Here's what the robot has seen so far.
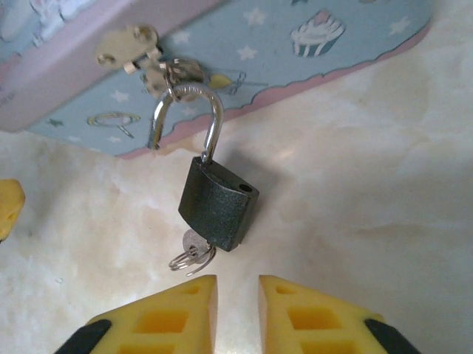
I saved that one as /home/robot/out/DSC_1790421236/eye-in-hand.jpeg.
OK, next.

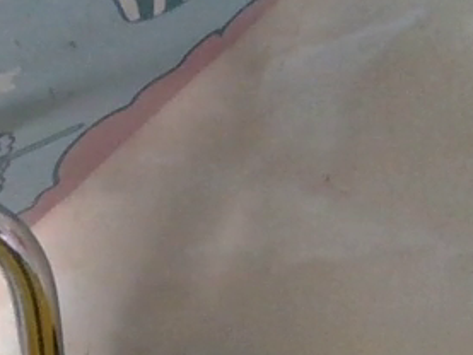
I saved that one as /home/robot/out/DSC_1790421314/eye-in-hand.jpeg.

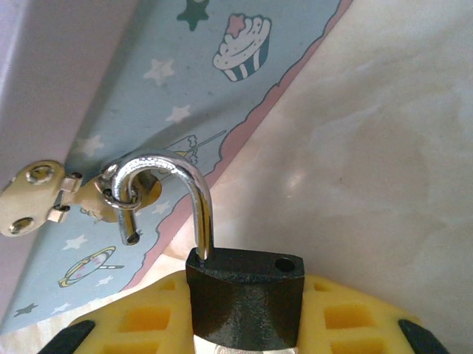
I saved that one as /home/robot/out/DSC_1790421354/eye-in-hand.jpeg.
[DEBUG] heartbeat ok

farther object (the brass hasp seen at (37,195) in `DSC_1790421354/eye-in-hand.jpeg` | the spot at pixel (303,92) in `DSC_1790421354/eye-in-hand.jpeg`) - The spot at pixel (303,92) in `DSC_1790421354/eye-in-hand.jpeg`.
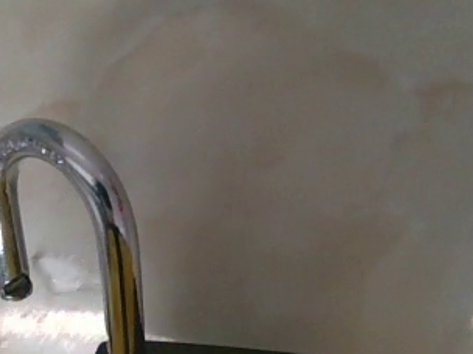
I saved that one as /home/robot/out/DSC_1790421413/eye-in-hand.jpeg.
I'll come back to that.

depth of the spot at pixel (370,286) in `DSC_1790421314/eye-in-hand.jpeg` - 9.1 centimeters.
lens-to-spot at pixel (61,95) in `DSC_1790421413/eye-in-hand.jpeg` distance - 9.7 centimeters.
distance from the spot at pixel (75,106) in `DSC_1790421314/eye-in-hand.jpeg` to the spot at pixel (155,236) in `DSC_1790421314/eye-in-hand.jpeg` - 2.7 centimeters.
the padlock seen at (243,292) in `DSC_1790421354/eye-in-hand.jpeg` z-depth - 7.5 centimeters.
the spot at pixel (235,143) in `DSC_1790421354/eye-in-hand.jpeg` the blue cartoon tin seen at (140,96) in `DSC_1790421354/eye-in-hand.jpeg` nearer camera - The blue cartoon tin seen at (140,96) in `DSC_1790421354/eye-in-hand.jpeg`.
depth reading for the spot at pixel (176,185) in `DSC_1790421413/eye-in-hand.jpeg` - 9.9 centimeters.
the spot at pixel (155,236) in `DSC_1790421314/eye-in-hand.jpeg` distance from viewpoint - 10.0 centimeters.
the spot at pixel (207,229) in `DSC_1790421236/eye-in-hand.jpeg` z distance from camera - 11.9 centimeters.
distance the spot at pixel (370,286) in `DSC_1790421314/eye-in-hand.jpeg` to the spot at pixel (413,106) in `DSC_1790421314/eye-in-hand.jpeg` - 2.3 centimeters.
